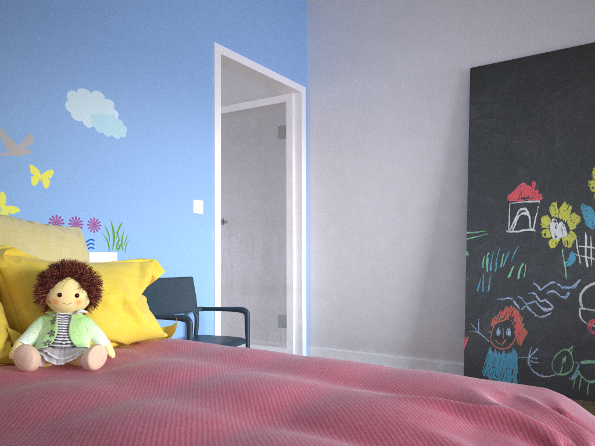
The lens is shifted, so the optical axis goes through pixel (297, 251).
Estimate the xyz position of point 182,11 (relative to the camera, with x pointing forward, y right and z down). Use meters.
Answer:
(3.00, -0.67, -1.40)

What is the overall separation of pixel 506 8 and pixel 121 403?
3.32 meters

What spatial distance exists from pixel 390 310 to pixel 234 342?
1.37 metres

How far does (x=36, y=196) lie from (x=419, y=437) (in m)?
2.02

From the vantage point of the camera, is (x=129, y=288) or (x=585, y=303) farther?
(x=585, y=303)

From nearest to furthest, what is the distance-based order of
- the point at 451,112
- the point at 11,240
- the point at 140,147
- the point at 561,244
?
the point at 11,240
the point at 140,147
the point at 561,244
the point at 451,112

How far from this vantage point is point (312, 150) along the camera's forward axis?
4068mm

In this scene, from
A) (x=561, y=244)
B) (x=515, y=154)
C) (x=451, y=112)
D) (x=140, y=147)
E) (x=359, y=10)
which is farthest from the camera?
(x=359, y=10)

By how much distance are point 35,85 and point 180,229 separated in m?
1.04

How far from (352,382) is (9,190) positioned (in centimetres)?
171

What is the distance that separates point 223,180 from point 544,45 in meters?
2.56

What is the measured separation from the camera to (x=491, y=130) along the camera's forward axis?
10.6 feet

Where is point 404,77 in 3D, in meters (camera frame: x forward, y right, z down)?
(3.64, 0.75, -1.23)

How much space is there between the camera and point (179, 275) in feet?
9.71

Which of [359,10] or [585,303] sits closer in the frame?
[585,303]

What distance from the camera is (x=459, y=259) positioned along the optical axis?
3.41m

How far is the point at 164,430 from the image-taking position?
2.97 feet

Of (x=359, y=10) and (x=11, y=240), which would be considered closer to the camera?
(x=11, y=240)

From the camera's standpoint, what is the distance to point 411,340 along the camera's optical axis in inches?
141

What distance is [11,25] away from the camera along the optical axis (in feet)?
7.19

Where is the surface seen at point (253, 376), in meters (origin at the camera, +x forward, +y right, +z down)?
(1.32, -0.11, 0.32)

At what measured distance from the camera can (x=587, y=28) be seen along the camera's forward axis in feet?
9.85

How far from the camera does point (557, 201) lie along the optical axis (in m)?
2.97
